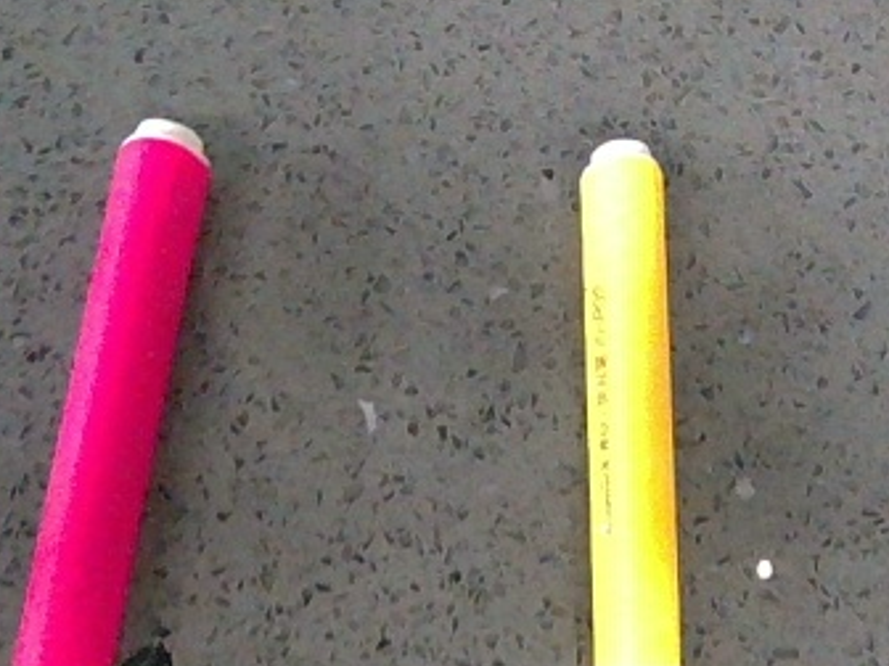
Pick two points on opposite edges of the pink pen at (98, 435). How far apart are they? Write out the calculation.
Physical span ≈ 1.5 cm
Edge pixels: (63, 429), (154, 447)
Span in pixels = √((154 − 63)² + (447 − 429)²) = 93 px
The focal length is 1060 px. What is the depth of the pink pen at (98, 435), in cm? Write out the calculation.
Depth = focal length × physical span ÷ span in pixels = 1060 × 1.5 ÷ 93 = 17.1 cm
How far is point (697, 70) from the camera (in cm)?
21.1
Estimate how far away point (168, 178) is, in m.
0.181
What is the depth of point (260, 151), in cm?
19.7
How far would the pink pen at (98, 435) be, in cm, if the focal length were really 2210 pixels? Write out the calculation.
Depth = focal length × physical span ÷ span in pixels = 2210 × 1.5 ÷ 93 = 35.6 cm
